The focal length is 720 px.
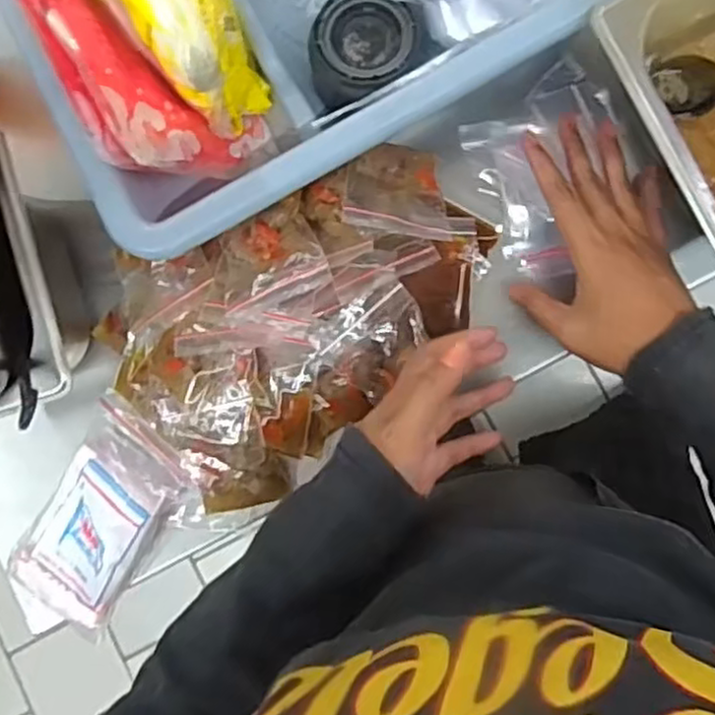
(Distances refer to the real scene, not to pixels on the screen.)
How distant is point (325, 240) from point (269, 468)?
0.524 ft

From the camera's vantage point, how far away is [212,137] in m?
0.484

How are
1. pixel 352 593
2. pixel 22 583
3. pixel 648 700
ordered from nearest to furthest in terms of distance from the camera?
pixel 648 700 → pixel 352 593 → pixel 22 583

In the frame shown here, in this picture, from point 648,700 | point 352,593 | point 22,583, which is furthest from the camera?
point 22,583

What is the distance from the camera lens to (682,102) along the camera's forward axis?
46.0 centimetres

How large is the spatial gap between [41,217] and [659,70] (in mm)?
452

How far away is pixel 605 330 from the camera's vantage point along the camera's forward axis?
1.344 ft

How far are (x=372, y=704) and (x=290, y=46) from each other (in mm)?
386

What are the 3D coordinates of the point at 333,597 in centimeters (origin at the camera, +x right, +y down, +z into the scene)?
(-1.1, 11.0, 35.2)

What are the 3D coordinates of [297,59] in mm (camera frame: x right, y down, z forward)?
(-40, -201, 467)

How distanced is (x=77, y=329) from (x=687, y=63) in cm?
44.9

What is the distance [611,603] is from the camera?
1.199 ft

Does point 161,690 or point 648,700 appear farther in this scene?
point 161,690

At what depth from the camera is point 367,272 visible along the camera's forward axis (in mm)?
466

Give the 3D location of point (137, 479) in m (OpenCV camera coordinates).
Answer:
(-0.150, 0.080, 0.507)

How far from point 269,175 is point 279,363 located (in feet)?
0.418

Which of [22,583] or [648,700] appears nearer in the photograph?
[648,700]

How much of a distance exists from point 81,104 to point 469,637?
14.03 inches

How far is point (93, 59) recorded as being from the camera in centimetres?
41.1

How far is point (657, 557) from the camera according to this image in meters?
0.376

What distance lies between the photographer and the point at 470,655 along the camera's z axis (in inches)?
10.93

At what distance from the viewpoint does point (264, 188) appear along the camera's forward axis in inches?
16.85
